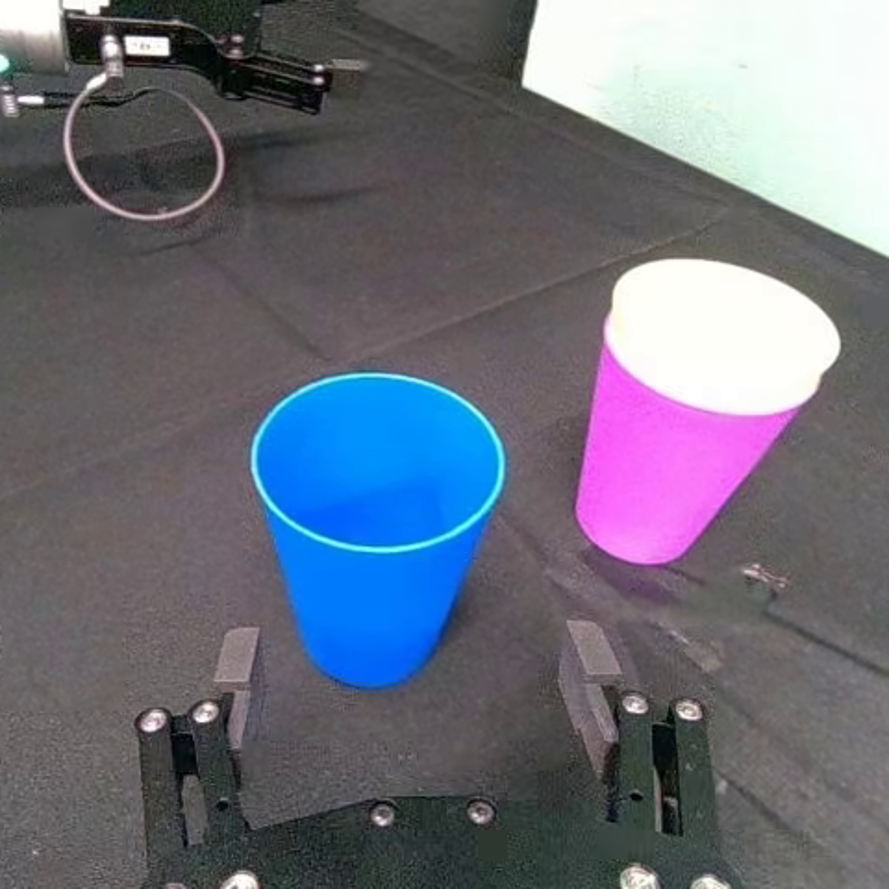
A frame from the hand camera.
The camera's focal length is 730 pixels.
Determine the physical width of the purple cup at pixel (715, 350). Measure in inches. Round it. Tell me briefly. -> Approximately 2 in.
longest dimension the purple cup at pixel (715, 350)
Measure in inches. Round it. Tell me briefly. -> Somewhere around 4 in.
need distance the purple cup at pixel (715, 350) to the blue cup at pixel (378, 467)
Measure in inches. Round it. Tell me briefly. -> Best guess: 4 in.
